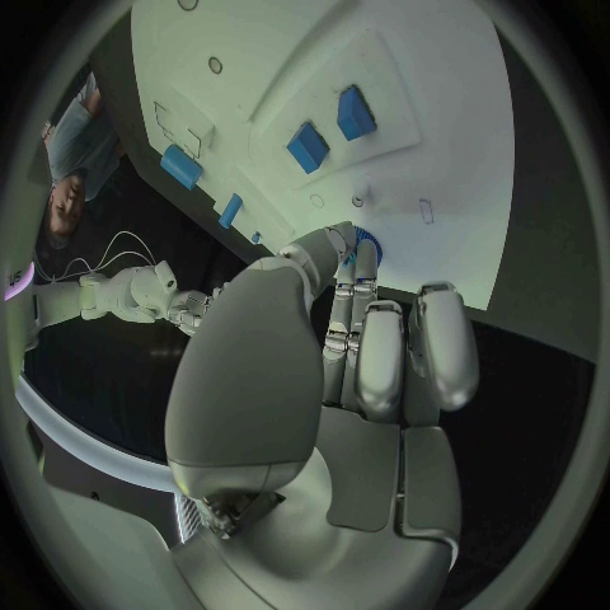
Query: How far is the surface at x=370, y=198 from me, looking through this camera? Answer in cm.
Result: I'd say 13 cm.
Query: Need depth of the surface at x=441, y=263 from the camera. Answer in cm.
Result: Roughly 13 cm from the viewpoint.
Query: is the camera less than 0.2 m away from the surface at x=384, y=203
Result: yes
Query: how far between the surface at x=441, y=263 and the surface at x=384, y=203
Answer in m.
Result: Roughly 0.07 m.
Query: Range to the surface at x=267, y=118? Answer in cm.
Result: Somewhere near 10 cm.
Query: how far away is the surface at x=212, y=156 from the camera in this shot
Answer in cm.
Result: Somewhere near 17 cm.
